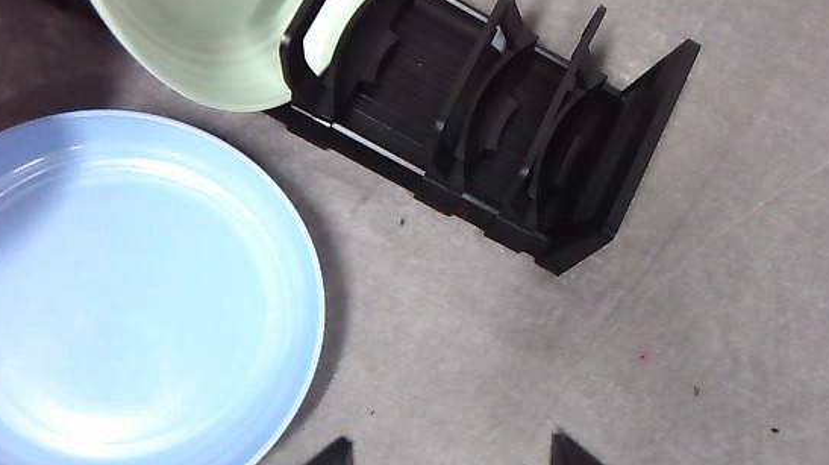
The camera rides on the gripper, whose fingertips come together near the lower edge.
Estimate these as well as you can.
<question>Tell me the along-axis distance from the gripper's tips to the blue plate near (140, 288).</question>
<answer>Around 21.9 cm forward.</answer>
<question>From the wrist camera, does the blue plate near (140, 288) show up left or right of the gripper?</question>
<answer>Left, that's it.</answer>
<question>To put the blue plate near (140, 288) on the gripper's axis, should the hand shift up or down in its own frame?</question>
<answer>Move down.</answer>
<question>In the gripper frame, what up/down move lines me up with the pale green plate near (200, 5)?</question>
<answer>The gripper should go 8.2 cm up.</answer>
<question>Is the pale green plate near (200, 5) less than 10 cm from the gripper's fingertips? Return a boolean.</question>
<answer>false</answer>
